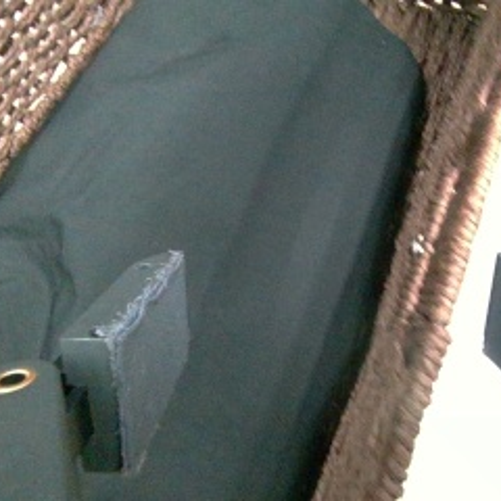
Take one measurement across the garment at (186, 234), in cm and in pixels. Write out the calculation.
True size ≈ 21.1 cm
Endpoints: (11, 167), (373, 306)
Size in the image = √((373 − 11)² + (306 − 167)²) = 388 px
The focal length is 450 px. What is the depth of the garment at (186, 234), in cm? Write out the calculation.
Distance = focal length × true size / size in the image = 450 × 21.1 / 388 = 24.5 cm
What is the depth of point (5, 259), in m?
0.234
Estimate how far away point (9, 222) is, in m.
0.237
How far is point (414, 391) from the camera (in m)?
0.129
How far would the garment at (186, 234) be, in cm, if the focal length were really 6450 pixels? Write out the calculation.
Distance = focal length × true size / size in the image = 6450 × 21.1 / 388 = 350.8 cm
